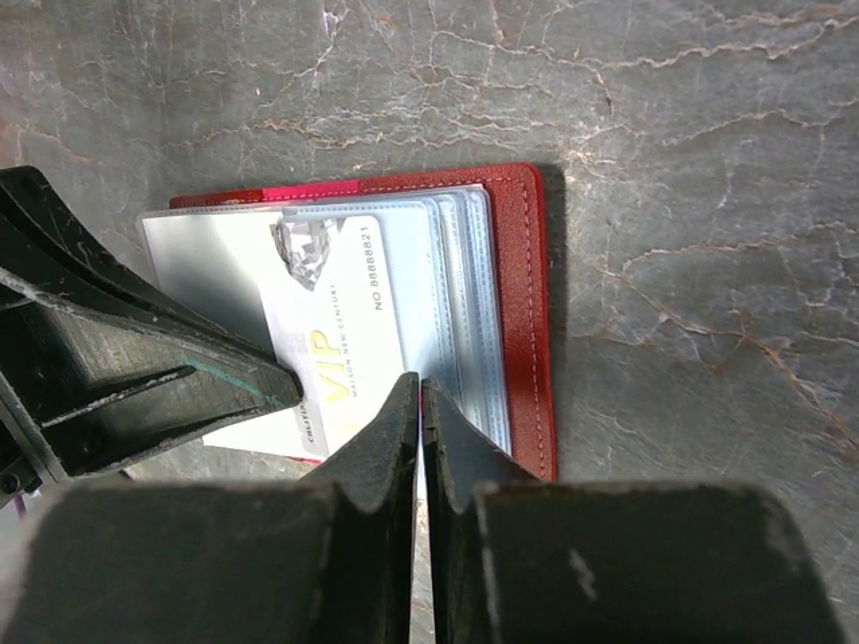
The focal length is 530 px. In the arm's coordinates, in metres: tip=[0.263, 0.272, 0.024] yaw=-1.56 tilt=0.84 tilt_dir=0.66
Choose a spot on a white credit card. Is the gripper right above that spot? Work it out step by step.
White credit card: pixel (336, 322)
Spot straight below the gripper: (449, 369)
Gap right in the image ≈ -0.033 m
Gap up in the image ≈ 0.013 m
Image right, in the arm's axes = (cos(yaw), sin(yaw)) = (cos(-1.56), sin(-1.56)) = (0.011, -1.000)
Image up, in the arm's axes = (-sin(yaw), cos(yaw)) = (1.000, 0.011)
Move = gap right × image right + gap up × image up = -0.033 × (0.011, -1.000) + 0.013 × (1.000, 0.011) = (0.013, 0.033) m
Goal = tip + move = (0.263, 0.272) + (0.013, 0.033) = (0.276, 0.305) m
Distance to move = √(0.013² + 0.033²) = 0.035 m
Lined up (within 0.02 m)? 0.035 ≥ 0.02, so no
